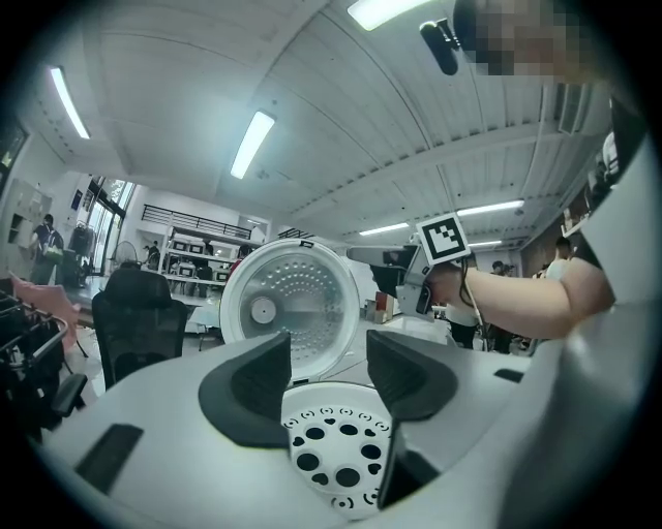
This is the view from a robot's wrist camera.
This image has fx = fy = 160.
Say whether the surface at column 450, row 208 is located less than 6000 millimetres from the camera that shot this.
yes
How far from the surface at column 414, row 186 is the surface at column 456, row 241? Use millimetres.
2834 millimetres
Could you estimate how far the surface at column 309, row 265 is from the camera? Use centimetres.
30.3 centimetres
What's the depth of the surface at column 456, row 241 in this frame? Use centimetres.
18.1 centimetres
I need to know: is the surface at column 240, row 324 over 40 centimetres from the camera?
no
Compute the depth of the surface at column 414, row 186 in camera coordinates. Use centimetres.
237.4 centimetres
